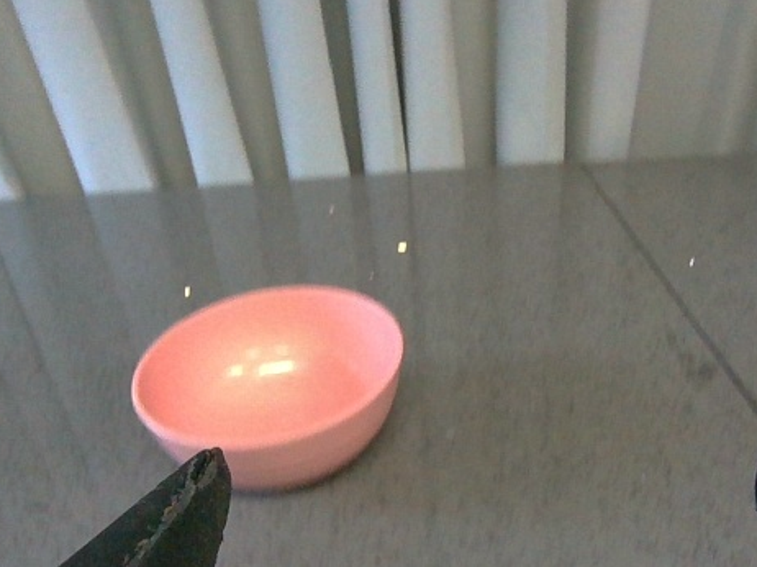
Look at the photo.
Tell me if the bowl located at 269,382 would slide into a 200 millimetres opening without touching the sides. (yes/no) Yes
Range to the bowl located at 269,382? Depth: 387 millimetres.
